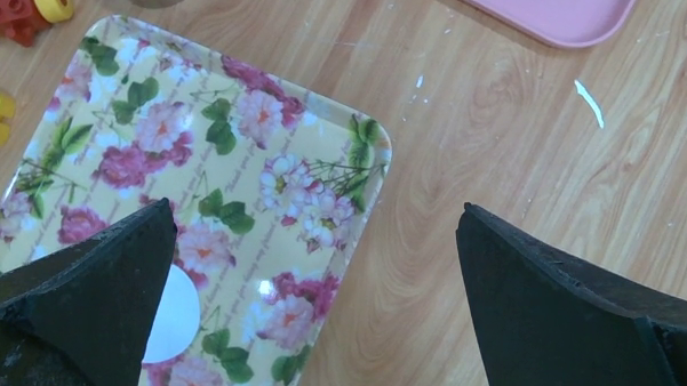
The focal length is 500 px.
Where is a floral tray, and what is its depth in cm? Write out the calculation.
Pixel: (174, 125)
Endpoints: (18, 168), (330, 304)
Apparent size = √((330 - 18)² + (304 - 168)²) = 340 px
Actual size ≈ 21.4 cm
Depth = focal length · actual size / apparent size = 500 · 21.4 / 340 = 31.5 cm
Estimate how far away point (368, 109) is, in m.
0.32
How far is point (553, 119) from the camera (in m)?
0.31
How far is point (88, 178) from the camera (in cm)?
31.9
